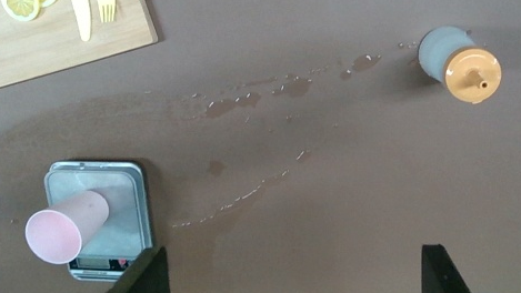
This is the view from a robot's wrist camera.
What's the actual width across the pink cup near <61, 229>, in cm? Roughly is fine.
7 cm

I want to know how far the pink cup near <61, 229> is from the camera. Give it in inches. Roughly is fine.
22 in

